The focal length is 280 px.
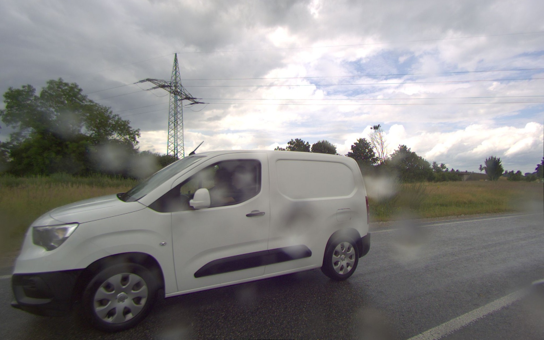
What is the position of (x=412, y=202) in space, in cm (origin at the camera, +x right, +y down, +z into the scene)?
(730, 152, 1466)

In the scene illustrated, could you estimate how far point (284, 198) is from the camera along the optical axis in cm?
360

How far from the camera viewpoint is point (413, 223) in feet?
27.8

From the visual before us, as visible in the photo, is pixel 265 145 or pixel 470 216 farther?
pixel 470 216

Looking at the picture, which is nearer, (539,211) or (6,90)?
(539,211)

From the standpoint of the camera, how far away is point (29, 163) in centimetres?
3441

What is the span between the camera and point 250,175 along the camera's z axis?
3344 millimetres

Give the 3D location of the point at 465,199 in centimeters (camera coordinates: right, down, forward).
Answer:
(1157, 160, 1682)

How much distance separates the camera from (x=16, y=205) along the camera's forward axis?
8.88 meters

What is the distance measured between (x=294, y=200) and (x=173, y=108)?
2268 inches

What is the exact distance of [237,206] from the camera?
10.5 ft

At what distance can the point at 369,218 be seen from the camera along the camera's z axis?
13.7 feet

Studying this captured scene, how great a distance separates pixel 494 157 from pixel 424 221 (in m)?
61.9

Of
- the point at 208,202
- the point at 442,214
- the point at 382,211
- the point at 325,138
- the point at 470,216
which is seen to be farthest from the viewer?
the point at 325,138

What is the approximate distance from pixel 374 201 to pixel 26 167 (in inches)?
1855

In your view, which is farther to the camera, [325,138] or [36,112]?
[325,138]

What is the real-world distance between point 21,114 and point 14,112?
75cm

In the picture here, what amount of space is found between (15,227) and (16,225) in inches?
2.5

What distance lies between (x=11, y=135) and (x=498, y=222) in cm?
4924

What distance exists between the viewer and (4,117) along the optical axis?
31097 mm

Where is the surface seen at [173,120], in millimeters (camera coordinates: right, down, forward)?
(-20144, -9982, 55969)

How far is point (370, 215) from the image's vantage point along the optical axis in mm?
4207

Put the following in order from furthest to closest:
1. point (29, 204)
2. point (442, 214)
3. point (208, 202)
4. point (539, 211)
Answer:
1. point (539, 211)
2. point (442, 214)
3. point (29, 204)
4. point (208, 202)
